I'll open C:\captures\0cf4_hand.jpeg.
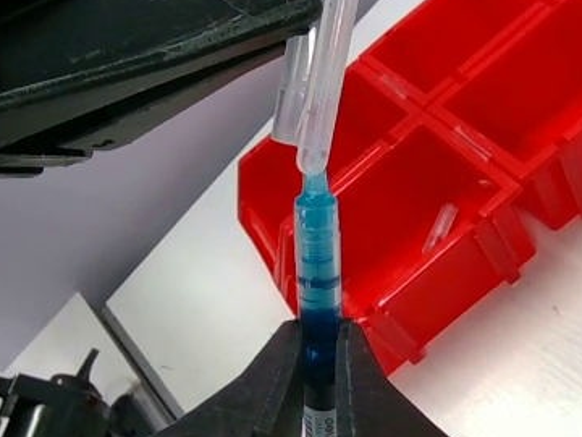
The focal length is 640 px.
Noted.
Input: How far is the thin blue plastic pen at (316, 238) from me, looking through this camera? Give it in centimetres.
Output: 13.2
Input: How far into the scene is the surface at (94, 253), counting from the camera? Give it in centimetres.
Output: 74.1
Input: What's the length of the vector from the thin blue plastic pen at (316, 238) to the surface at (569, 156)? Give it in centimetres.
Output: 31.4
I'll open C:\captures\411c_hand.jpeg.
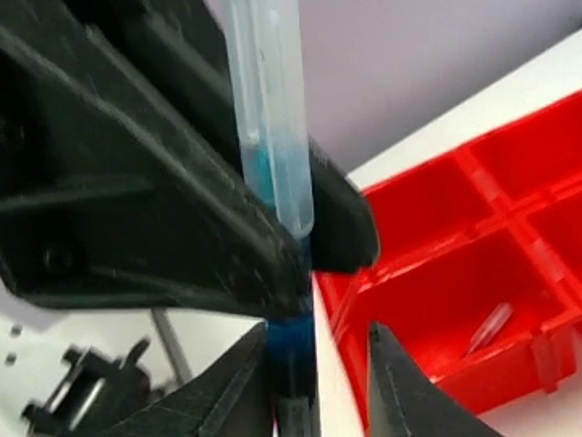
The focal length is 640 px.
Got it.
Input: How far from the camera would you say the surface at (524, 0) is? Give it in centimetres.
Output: 83.8
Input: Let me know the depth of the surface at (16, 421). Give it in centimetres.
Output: 44.2
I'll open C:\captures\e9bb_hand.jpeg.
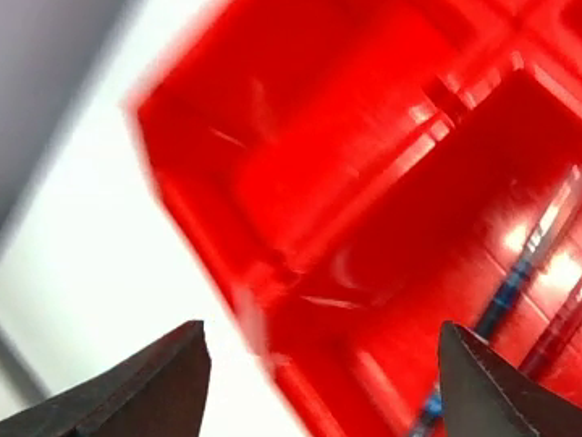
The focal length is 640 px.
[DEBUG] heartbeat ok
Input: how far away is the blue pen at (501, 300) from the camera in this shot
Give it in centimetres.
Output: 26.7
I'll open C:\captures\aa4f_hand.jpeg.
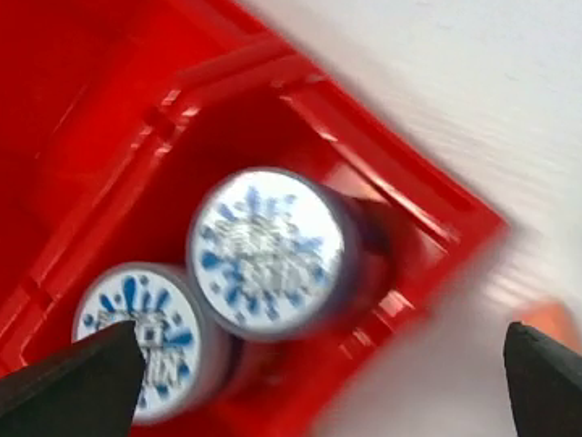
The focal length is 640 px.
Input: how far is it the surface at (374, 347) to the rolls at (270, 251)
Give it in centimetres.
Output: 5.3
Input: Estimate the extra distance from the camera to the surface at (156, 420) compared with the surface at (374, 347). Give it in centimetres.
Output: 3.8
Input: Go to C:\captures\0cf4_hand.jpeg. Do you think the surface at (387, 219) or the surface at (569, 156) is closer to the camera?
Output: surface at (569, 156)
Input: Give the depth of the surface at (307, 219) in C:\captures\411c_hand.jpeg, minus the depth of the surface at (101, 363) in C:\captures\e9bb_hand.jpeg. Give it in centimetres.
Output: -28.6
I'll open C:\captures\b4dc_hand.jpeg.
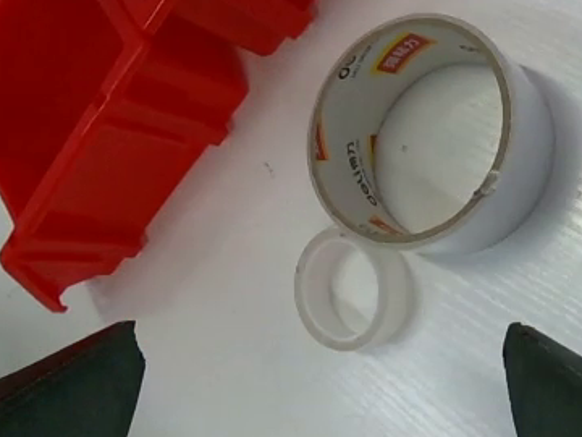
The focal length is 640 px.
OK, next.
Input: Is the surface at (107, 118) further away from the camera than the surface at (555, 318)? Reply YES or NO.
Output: YES
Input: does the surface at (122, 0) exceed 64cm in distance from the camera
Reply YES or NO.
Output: NO
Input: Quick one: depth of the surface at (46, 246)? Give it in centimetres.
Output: 32.9
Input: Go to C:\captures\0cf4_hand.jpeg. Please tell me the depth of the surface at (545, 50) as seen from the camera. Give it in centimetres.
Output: 47.4
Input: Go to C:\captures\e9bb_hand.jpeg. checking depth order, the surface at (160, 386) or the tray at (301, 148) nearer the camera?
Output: surface at (160, 386)
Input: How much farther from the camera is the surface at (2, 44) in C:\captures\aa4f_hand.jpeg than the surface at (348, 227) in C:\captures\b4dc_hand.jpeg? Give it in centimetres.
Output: 7.6
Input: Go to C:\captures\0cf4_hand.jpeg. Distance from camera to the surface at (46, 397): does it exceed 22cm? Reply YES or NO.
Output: YES
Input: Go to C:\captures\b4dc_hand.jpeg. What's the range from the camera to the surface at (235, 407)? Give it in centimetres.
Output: 32.3
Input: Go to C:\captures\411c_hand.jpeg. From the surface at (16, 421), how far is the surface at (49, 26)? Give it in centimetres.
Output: 39.2
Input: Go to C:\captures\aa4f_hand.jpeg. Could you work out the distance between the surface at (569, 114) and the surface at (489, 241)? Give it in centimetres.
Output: 7.5
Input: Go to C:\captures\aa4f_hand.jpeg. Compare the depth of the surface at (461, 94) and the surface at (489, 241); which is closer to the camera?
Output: surface at (489, 241)
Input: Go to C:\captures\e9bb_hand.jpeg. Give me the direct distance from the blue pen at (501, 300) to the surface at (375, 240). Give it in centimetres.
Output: 6.4
